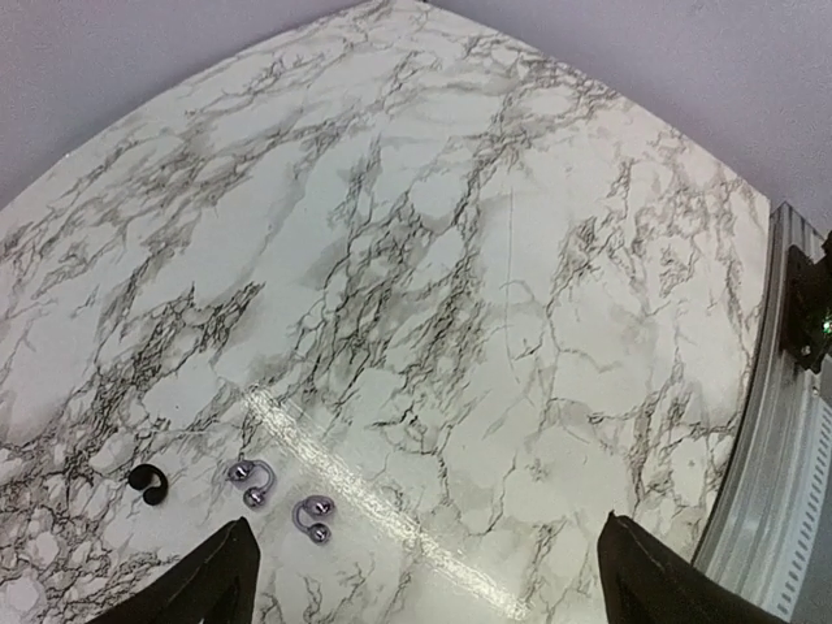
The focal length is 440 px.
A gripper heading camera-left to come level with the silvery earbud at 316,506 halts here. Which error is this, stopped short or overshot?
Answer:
stopped short
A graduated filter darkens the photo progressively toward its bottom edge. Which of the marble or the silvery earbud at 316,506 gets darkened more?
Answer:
the silvery earbud
